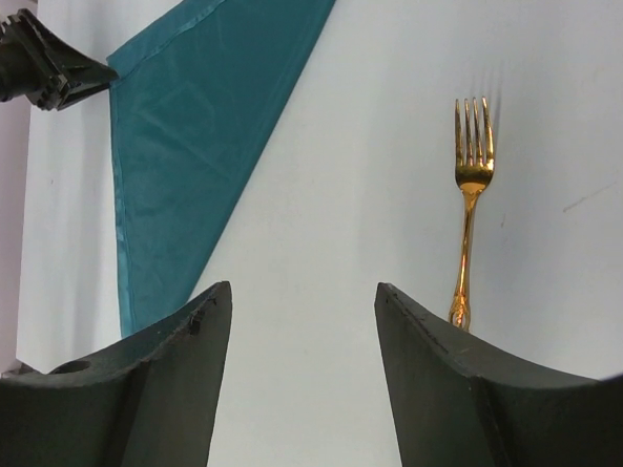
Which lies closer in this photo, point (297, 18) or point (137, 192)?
point (297, 18)

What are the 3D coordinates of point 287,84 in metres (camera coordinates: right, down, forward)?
(-0.024, -0.145, 0.401)

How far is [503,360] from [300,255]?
311 millimetres

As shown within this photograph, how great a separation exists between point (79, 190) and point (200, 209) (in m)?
0.289

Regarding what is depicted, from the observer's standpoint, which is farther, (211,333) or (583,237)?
(583,237)

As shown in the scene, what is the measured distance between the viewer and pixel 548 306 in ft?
0.882

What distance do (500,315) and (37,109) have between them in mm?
826

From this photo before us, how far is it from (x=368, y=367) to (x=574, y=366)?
0.485ft

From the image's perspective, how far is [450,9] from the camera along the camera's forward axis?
31.3cm

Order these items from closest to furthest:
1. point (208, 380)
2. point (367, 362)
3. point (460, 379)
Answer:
point (460, 379)
point (208, 380)
point (367, 362)

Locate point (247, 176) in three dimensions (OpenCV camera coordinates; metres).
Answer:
(-0.067, -0.059, 0.427)

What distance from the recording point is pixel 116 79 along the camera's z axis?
1.863 feet

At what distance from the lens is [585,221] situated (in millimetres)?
258

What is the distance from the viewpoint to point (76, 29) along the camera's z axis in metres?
0.661

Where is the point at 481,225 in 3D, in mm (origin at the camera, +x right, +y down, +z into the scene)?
(122, -6, 295)

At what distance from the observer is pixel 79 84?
51.5 cm

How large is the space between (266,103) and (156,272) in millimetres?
254

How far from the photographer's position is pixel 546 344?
0.881 ft

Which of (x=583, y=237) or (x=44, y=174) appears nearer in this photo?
(x=583, y=237)

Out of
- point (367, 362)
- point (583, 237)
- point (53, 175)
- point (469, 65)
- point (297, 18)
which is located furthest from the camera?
point (53, 175)

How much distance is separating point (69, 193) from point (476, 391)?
0.726 meters

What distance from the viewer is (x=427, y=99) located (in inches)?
12.64

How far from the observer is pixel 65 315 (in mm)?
646
